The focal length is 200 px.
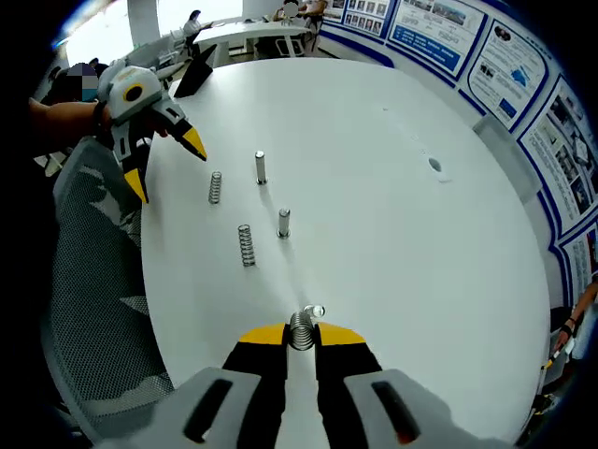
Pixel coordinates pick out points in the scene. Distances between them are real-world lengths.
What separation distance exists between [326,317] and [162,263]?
22.8 centimetres

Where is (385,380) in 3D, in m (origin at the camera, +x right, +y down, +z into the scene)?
(0.028, 0.050, 0.048)

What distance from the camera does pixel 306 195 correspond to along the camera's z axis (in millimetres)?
285

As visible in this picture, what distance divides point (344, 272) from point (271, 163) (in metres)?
0.202

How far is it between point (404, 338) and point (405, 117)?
544 mm

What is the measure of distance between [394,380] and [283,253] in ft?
0.678

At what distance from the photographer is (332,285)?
23.4 cm

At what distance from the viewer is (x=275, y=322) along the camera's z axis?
209 mm

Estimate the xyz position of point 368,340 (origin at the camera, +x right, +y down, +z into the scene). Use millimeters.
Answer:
(82, 136, 209)

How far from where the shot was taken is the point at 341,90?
17.92 inches

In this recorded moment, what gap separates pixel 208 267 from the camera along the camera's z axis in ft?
0.740

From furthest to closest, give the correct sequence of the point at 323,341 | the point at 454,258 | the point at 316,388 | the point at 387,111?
the point at 387,111
the point at 454,258
the point at 316,388
the point at 323,341

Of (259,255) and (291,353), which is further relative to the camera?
(259,255)

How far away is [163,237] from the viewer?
234 millimetres

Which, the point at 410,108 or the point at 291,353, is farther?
the point at 410,108

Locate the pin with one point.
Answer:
(317, 311)

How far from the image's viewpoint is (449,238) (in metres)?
0.285

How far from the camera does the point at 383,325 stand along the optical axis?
218mm
